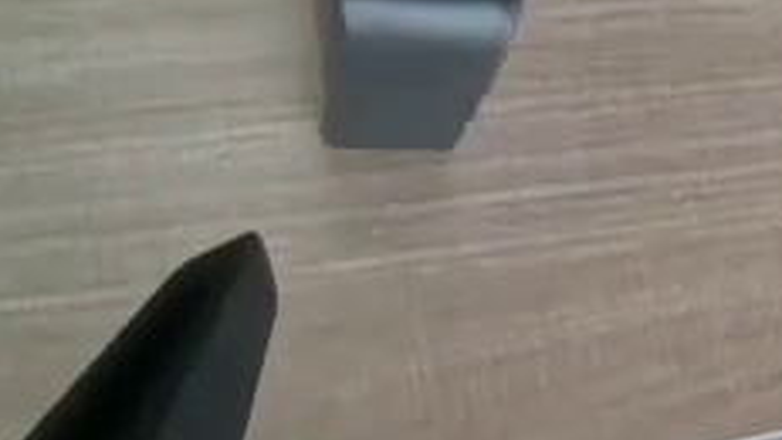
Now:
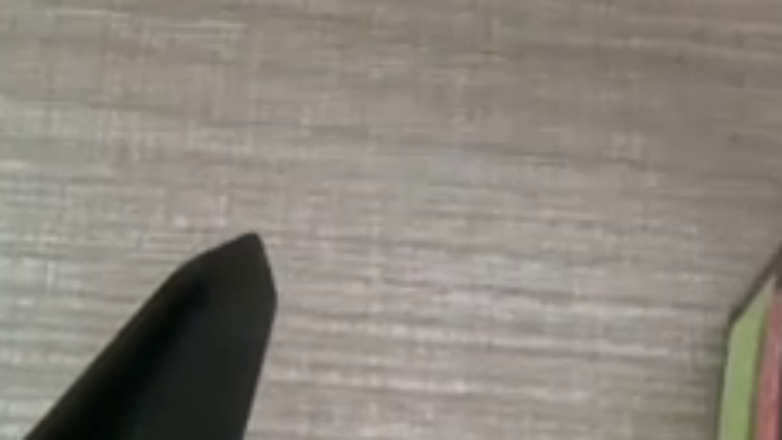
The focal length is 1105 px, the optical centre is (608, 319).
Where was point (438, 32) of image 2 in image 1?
out of view
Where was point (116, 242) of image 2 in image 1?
out of view
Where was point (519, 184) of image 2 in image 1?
out of view
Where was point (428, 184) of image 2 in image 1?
out of view
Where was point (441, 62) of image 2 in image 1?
out of view
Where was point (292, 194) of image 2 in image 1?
out of view
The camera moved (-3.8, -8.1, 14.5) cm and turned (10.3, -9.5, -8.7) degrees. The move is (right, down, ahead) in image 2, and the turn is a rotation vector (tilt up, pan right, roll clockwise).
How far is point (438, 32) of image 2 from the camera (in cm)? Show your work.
In image 1: out of view, so can't triangulate
Depth: about 18.5 cm
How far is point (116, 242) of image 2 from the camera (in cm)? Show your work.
In image 1: out of view, so can't triangulate
Depth: about 17.1 cm
